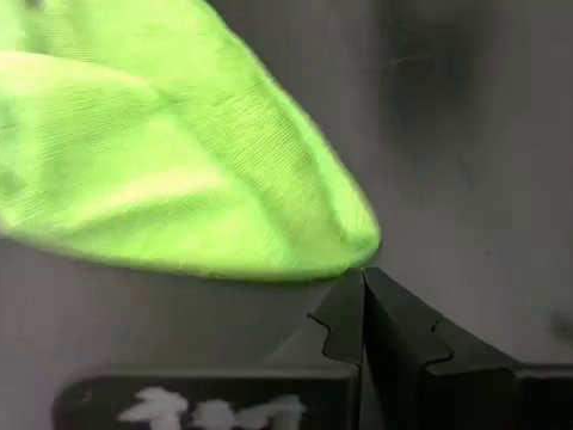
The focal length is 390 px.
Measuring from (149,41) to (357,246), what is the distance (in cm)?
17.5

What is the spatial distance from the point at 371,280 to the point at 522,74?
15.6 cm

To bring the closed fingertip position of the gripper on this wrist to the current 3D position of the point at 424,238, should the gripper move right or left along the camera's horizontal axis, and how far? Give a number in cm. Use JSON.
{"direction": "right", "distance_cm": 4.1}

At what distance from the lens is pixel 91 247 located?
19.5 cm

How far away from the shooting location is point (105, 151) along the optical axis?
19.3 centimetres

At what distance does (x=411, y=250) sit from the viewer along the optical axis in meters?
0.167

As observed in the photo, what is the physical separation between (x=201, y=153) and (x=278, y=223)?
5.9 cm

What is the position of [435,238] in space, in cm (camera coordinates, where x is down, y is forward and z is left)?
(1.0, 16.5, -6.6)

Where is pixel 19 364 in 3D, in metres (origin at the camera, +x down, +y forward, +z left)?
(0.074, 0.200, 0.130)

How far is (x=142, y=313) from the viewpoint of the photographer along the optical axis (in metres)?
0.192

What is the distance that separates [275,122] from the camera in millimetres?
199

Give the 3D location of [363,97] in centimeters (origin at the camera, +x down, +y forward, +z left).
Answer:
(-6.2, 20.2, -4.1)

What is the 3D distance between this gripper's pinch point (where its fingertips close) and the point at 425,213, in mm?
79

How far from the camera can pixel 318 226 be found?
176 millimetres

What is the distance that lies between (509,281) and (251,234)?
0.369 feet

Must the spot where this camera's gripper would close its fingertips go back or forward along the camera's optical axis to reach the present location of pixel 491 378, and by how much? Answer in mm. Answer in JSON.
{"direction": "back", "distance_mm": 70}

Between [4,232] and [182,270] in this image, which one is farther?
[4,232]

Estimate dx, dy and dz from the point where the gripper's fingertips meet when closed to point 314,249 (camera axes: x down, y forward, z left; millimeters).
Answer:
(-4, 66, 8)

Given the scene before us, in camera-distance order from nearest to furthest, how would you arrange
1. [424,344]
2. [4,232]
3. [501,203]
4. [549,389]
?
1. [549,389]
2. [424,344]
3. [501,203]
4. [4,232]

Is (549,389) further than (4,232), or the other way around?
(4,232)

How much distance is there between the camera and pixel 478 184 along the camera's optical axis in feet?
0.551

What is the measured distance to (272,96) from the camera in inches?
7.94

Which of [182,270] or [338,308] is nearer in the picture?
[338,308]

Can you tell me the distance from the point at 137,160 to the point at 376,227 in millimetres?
120

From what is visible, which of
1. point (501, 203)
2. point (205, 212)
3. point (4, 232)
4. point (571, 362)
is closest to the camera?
point (571, 362)

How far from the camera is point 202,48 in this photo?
22.5cm

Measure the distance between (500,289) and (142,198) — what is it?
164mm
